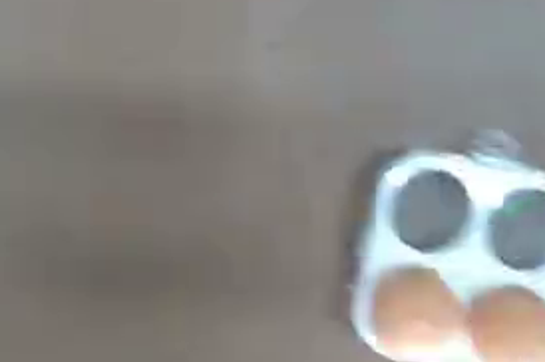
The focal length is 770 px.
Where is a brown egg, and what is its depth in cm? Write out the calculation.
Position in the image: (418, 315)
Endpoints: (399, 269), (430, 351)
Size in pixels = √((430 − 399)² + (351 − 269)²) = 88 px
Real size ≈ 4.1 cm
Depth = focal length × real size ÷ size in pixels = 770 × 4.1 ÷ 88 = 35.9 cm
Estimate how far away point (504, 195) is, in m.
0.371
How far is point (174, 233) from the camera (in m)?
0.417
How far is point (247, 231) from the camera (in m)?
0.412
